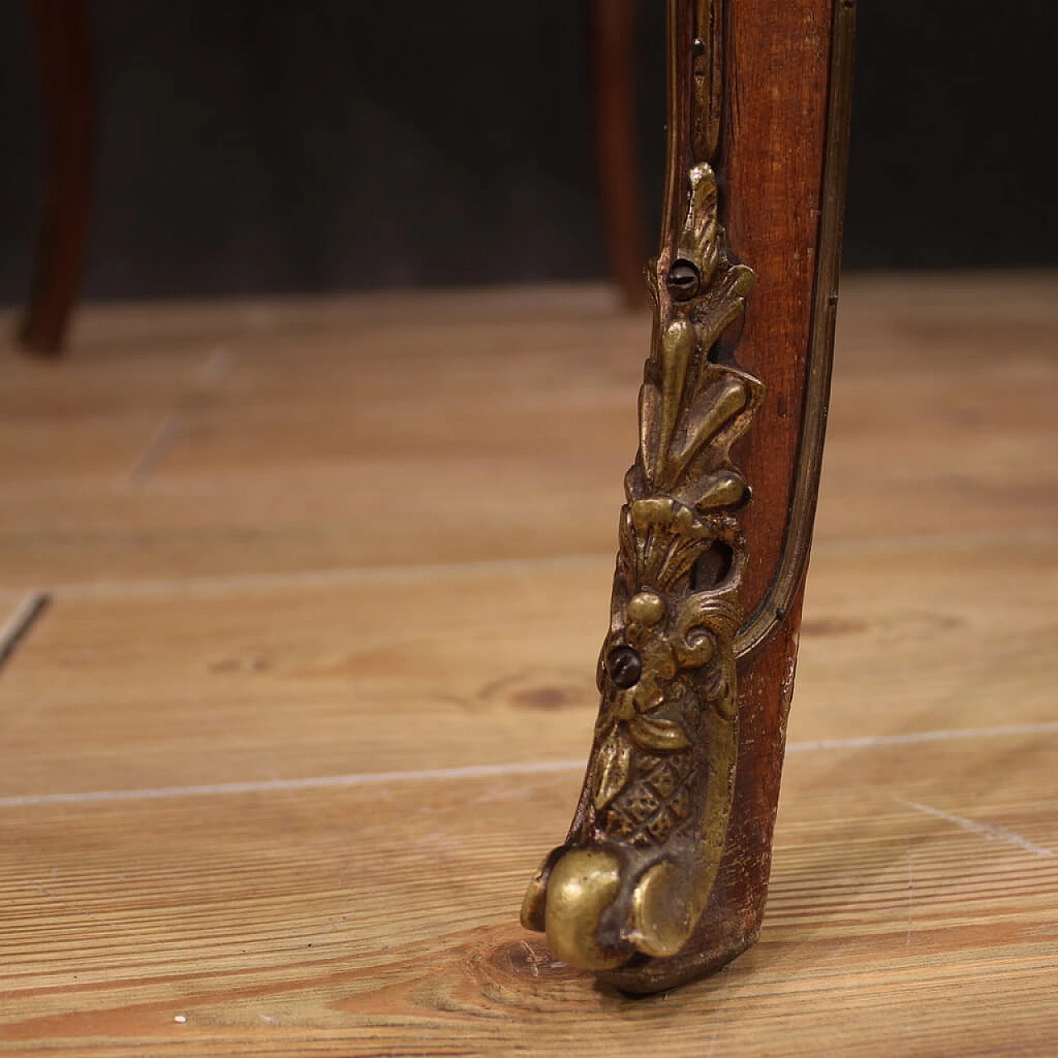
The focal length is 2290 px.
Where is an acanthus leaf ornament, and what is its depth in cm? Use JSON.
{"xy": [669, 631], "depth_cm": 39.0}
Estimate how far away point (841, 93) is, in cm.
38.9
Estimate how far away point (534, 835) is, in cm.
45.3
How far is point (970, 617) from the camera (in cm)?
56.5
